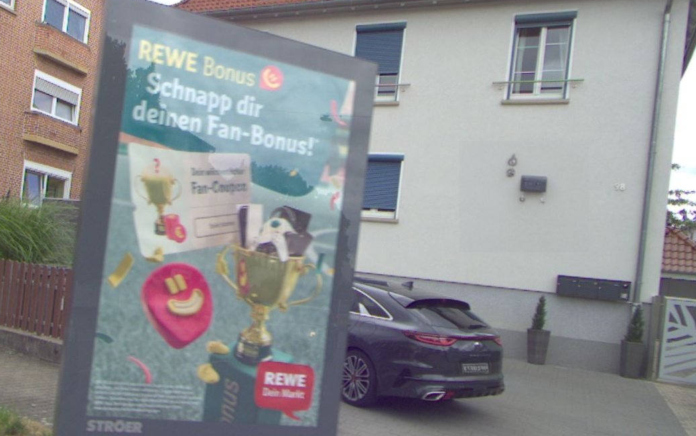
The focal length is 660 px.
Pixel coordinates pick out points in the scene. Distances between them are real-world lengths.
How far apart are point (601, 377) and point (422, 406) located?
5610 millimetres

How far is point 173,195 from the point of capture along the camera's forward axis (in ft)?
9.78

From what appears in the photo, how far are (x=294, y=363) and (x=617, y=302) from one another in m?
11.5

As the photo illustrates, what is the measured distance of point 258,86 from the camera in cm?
320

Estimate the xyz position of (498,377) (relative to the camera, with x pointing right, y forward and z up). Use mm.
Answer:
(1666, 7609, -1730)

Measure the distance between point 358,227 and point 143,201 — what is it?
3.59ft

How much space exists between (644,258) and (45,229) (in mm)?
10720

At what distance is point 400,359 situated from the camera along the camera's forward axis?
720cm

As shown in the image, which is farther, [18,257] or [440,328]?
[18,257]

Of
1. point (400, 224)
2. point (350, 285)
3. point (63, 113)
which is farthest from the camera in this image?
point (63, 113)

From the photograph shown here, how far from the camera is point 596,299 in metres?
13.4

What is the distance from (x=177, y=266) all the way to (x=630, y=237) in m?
12.1

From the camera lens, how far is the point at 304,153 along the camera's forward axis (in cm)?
330

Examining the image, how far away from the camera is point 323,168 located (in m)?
3.34

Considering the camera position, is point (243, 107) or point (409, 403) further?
point (409, 403)

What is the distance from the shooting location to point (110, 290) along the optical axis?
110 inches

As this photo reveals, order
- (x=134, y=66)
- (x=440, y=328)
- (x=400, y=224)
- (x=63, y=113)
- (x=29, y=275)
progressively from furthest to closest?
(x=63, y=113), (x=400, y=224), (x=29, y=275), (x=440, y=328), (x=134, y=66)

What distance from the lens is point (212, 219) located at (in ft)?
10.1

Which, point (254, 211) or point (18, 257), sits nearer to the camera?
point (254, 211)

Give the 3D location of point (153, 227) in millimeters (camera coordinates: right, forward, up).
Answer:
(-888, 2936, -39)

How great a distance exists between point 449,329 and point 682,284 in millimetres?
18677

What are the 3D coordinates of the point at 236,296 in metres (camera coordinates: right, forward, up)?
(-0.54, 3.11, -0.36)

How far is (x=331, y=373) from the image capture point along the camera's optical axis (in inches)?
129
